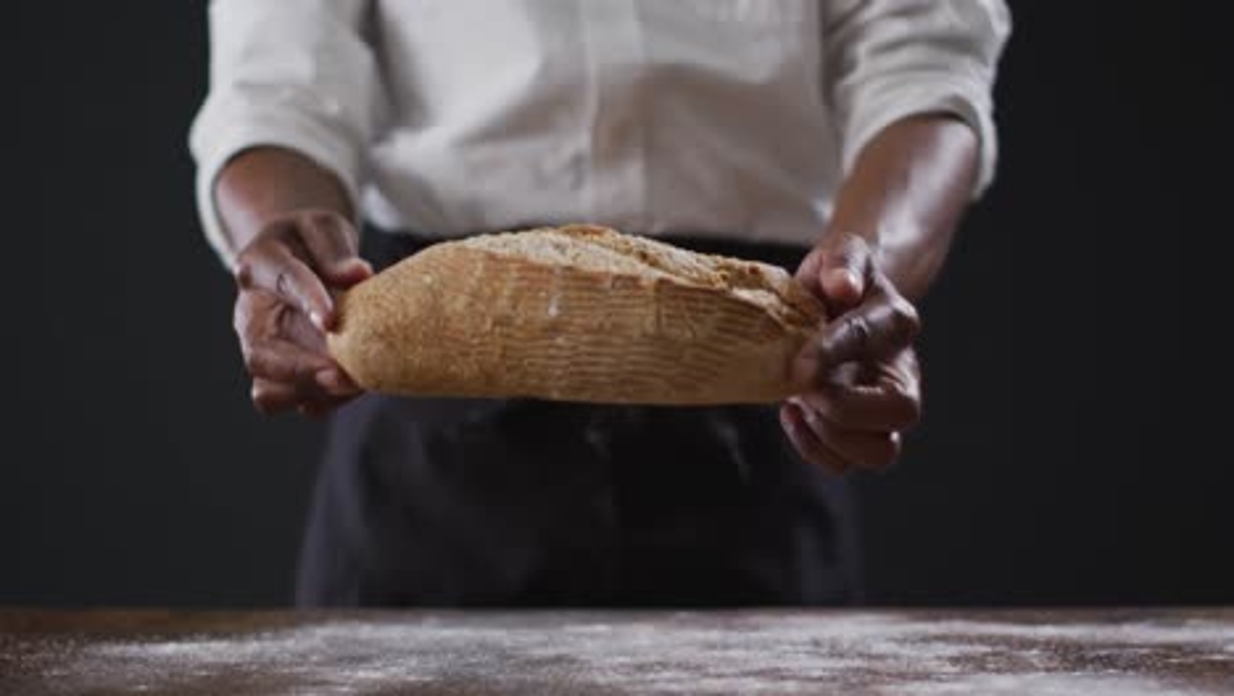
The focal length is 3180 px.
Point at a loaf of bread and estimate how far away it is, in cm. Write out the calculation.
Location: (576, 320)
Edge pixels: (344, 320), (818, 325)
Apparent size = √((818 - 344)² + (325 - 320)²) = 474 px
Actual size ≈ 26.0 cm
Depth = focal length · actual size / apparent size = 3180 · 26.0 / 474 = 174.4 cm
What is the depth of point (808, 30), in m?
2.129
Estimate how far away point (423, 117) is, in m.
2.179
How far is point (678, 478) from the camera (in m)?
2.060
